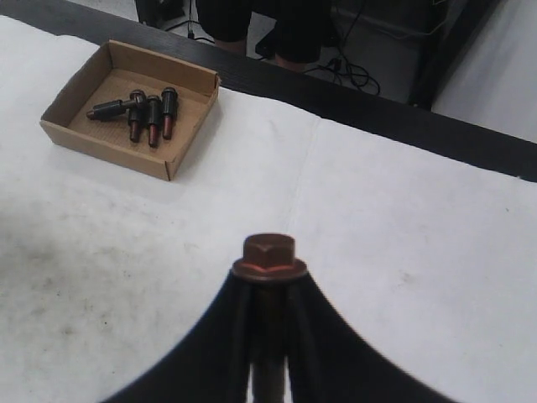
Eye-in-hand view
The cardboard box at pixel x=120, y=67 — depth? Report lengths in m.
Its depth is about 0.565 metres.
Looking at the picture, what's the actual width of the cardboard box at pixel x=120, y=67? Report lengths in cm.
Looks like 16.7 centimetres.
